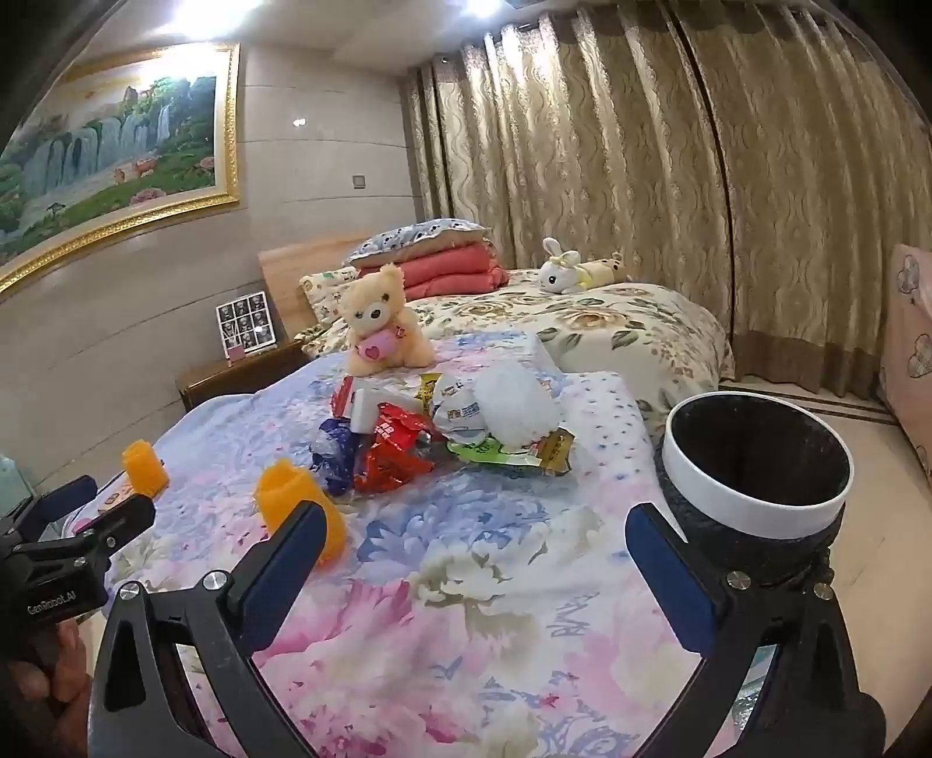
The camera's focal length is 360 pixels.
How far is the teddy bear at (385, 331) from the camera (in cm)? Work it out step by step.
Real size ≈ 18.6 cm
Opposite edges: (376, 271), (391, 367)
Size in the image = √((391 − 376)² + (367 − 271)²) = 97 px
Distance = focal length × real size ÷ size in the image = 360 × 18.6 ÷ 97 = 69.0 cm
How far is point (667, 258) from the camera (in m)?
1.51
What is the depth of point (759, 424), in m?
0.31
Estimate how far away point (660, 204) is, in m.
1.42
